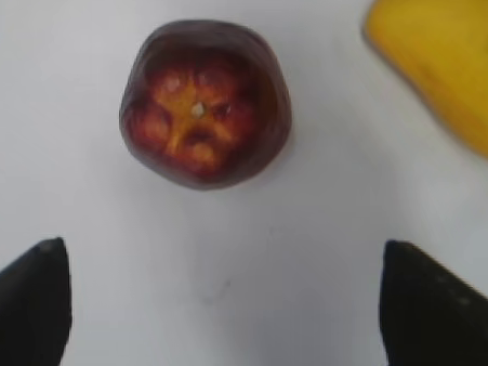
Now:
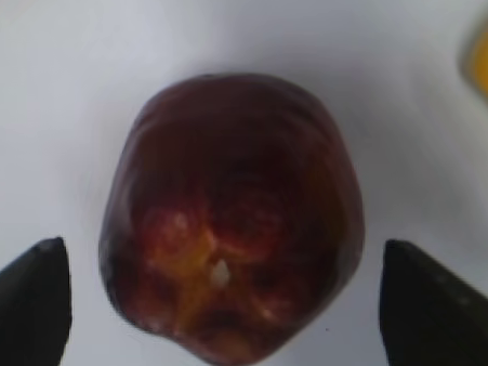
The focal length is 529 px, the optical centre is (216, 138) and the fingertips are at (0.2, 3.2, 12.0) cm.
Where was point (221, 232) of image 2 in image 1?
[200, 86]
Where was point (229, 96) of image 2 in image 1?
[200, 23]
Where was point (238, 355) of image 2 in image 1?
[208, 160]
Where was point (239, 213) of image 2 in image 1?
[211, 74]
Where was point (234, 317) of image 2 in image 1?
[206, 137]
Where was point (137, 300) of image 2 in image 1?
[148, 121]
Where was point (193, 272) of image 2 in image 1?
[181, 109]
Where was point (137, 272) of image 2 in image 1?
[149, 106]
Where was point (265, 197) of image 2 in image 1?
[227, 66]
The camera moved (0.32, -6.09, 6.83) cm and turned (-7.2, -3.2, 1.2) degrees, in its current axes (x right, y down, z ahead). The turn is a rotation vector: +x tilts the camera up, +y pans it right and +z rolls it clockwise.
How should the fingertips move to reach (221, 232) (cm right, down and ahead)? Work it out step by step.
Match in image 1: (200, 86)
Lens distortion: small
Without the rotation = (200, 86) rotated by (7.2, 3.2, -1.2) degrees = (228, 18)
Disparity in y = 18 - 232 = -214 px
Pixels from centre = 18 - 138 = -120 px
Depth = (focal length × move down - pixels from centre × move ahead) / disparity = (529 × (-6.09) - (-120) × 6.83) / (-214) = (-3221.61 - (-819.6)) / (-214) = -2402.01 / (-214) = 11.2 cm
Right of the camera = (x - centre x) × depth / focal length = (221 - 216) × 11.2 / 529 = 0.1 cm
Down from the camera = (y - centre y) × depth / focal length = (232 - 138) × 11.2 / 529 = 2.0 cm
Offset = (right, down, depth) - fingertips = (0.1, 2.0, 11.2) - (0.2, 3.2, 12.0) = (-0.1, -1.2, -0.8) cm
Would closing now pinch that exact spot? maybe
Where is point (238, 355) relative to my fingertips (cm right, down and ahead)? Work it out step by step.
Match in image 1: (208, 160)
Lens distortion: small
Without the rotation = (208, 160) rotated by (7.2, 3.2, -1.2) degrees = (237, 93)
Disparity in y = 93 - 355 = -262 px
Pixels from centre = 93 - 138 = -45 px
Depth = (focal length × move down - pixels from centre × move ahead) / disparity = (529 × (-6.09) - (-45) × 6.83) / (-262) = (-3221.61 - (-307.35)) / (-262) = -2914.26 / (-262) = 11.1 cm
Right of the camera = (x - centre x) × depth / focal length = (238 - 216) × 11.1 / 529 = 0.5 cm
Down from the camera = (y - centre y) × depth / focal length = (355 - 138) × 11.1 / 529 = 4.6 cm
Offset = (right, down, depth) - fingertips = (0.5, 4.6, 11.1) - (0.2, 3.2, 12.0) = (0.3, 1.4, -0.9) cm
Would closing now pinch that exact spot? yes
